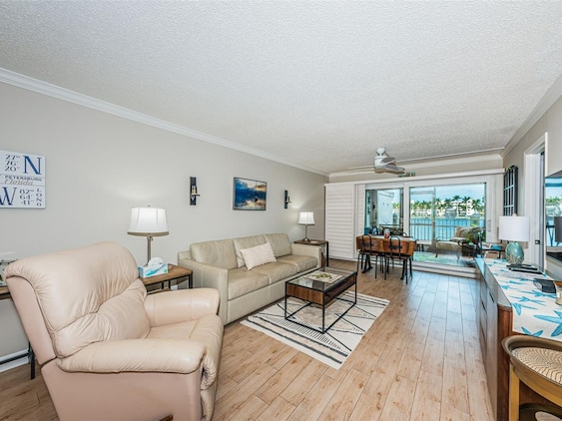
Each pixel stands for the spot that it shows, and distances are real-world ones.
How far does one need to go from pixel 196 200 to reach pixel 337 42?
2685 mm

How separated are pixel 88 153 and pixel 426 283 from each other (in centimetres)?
547

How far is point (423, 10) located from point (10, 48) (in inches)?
111

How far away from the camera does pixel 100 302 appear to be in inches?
58.7

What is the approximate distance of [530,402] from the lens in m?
1.38

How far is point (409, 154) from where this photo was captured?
15.0 feet

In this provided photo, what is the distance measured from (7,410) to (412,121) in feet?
14.9

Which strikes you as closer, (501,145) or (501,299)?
(501,299)

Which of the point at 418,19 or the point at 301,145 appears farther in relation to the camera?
the point at 301,145

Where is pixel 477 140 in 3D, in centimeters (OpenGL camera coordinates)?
(308, 111, -368)

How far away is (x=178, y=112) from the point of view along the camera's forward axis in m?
2.75

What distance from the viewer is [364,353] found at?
7.28 feet

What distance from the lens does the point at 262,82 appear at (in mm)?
2084

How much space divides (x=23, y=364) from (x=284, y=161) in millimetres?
4603

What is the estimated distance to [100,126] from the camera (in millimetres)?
2531

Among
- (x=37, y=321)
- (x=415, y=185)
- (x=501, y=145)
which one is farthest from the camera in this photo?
(x=415, y=185)

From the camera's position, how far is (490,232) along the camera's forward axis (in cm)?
468

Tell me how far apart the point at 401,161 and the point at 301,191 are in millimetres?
2332

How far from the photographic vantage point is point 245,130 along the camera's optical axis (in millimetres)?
3345

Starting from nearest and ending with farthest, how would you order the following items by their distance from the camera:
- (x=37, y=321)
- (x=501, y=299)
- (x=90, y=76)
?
(x=37, y=321), (x=501, y=299), (x=90, y=76)

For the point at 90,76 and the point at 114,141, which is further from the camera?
the point at 114,141

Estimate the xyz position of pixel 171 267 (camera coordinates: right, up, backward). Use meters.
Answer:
(-1.34, -0.70, -2.82)

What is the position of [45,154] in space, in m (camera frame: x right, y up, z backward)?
(-2.23, 0.53, -2.18)
